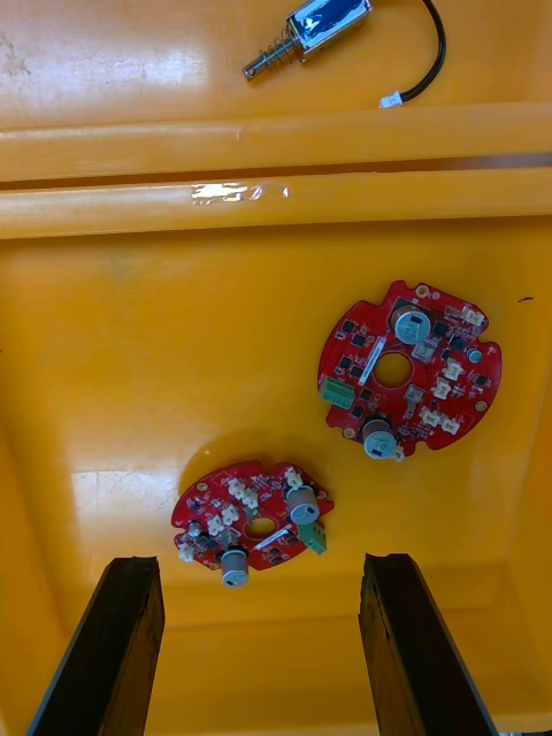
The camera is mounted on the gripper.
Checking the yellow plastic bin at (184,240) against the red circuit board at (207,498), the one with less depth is the yellow plastic bin.
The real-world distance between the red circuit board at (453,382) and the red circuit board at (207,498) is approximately 145 mm.
